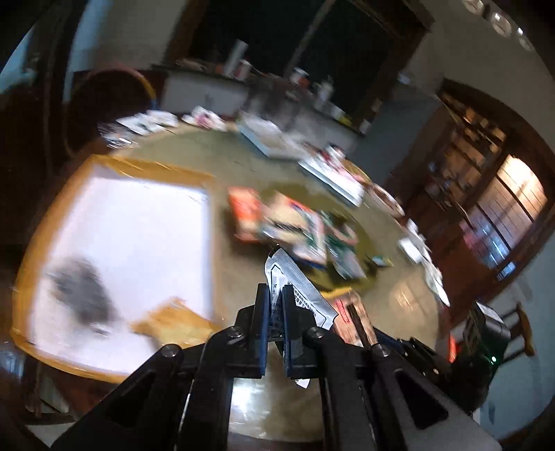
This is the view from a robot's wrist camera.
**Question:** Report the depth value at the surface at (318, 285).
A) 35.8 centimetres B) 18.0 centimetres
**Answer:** A) 35.8 centimetres

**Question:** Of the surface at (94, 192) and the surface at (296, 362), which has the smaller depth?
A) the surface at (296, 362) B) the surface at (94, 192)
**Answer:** A) the surface at (296, 362)

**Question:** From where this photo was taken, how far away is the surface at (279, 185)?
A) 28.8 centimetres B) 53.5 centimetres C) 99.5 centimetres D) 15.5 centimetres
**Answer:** B) 53.5 centimetres

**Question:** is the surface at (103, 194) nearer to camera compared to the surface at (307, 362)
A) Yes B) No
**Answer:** B) No

